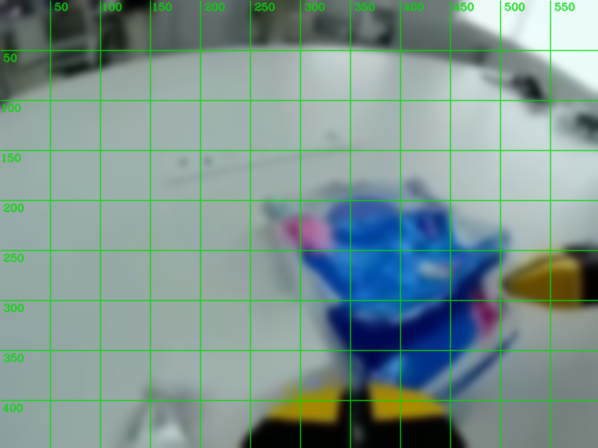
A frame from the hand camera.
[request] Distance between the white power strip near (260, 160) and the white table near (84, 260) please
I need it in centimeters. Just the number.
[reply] 25.6
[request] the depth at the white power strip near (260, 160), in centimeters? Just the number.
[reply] 43.0
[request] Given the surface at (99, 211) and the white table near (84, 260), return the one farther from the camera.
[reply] surface at (99, 211)
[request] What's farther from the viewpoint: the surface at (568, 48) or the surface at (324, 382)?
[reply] surface at (568, 48)
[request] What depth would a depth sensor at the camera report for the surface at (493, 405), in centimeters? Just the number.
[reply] 21.4
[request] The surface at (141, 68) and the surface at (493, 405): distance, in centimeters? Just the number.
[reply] 92.5
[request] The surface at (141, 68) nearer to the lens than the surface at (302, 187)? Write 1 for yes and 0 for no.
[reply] 0
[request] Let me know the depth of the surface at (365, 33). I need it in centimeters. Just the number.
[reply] 270.9
